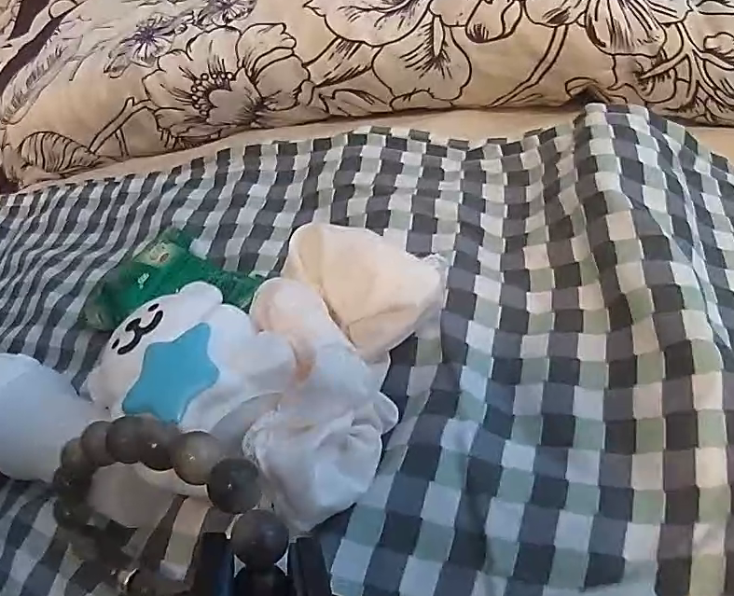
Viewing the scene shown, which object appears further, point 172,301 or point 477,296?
point 477,296

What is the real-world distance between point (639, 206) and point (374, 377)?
109 millimetres

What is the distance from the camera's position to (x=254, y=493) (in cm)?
11.9

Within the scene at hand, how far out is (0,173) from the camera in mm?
406

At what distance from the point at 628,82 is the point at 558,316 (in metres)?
0.140

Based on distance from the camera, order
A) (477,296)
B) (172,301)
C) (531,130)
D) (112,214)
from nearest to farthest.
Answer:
(172,301), (477,296), (531,130), (112,214)

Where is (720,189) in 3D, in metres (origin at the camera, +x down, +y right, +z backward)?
(-0.051, 0.147, -0.203)

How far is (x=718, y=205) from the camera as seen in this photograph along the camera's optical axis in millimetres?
198

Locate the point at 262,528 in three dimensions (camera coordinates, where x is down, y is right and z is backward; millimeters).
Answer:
(46, -20, -108)

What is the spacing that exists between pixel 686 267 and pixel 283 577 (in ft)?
0.482

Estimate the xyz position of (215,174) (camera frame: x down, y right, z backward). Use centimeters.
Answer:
(-6.6, -7.7, -29.2)

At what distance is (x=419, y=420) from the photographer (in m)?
0.162

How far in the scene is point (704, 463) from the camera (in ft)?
0.417

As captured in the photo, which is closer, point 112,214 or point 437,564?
point 437,564

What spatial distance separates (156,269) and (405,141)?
0.425ft

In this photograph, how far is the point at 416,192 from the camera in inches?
9.31

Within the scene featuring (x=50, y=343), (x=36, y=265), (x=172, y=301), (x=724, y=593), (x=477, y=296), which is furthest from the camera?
(x=36, y=265)

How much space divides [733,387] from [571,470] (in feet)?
0.174

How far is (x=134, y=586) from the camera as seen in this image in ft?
0.462

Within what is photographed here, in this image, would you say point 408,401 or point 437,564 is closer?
point 437,564

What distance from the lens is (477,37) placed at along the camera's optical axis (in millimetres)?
255

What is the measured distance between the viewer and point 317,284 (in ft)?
0.544

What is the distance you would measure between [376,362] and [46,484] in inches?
4.98
